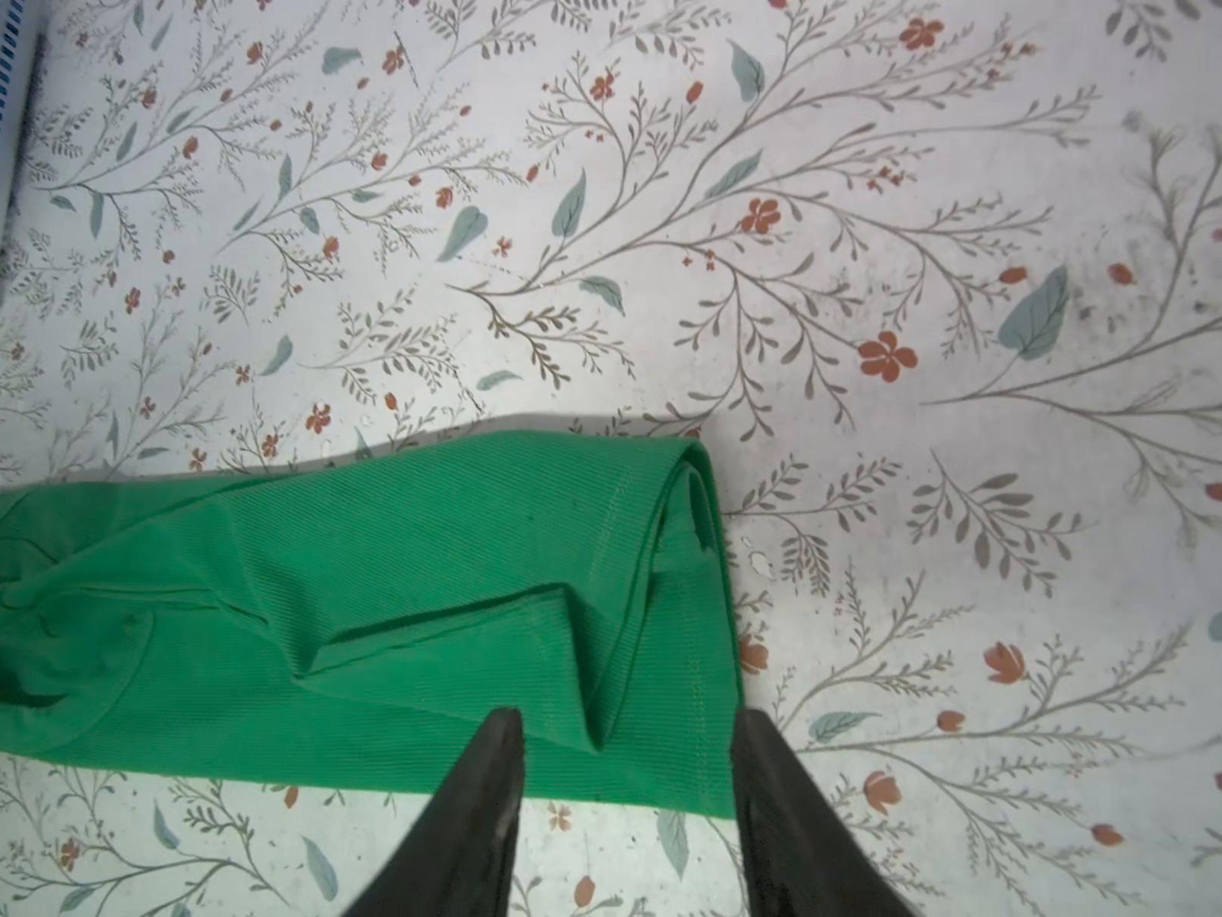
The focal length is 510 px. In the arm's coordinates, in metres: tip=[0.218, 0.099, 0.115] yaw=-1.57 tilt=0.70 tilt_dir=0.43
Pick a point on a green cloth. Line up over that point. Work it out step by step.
Green cloth: at (294, 628)
Where the gripper would land: (714, 637)
Offset right in the picture ~ -0.189 m
Offset up in the picture ~ -0.004 m
Picture right, in the arm's axes = (cos(yaw), sin(yaw)) = (cos(-1.57), sin(-1.57)) = (0.001, -1.000)
Picture up, in the arm's axes = (-sin(yaw), cos(yaw)) = (1.000, 0.001)
Move = offset right * picture right + offset up * picture up = -0.189 * (0.001, -1.000) + (-0.004) * (1.000, 0.001) = (-0.004, 0.189) m
Goal = tip + move = (0.218, 0.099) + (-0.004, 0.189) = (0.214, 0.288) m
Distance to move = sqrt((-0.004)**2 + 0.189**2) = 0.189 m
Lined up to begin with (within 0.02 m)? 0.189 >= 0.02, so no
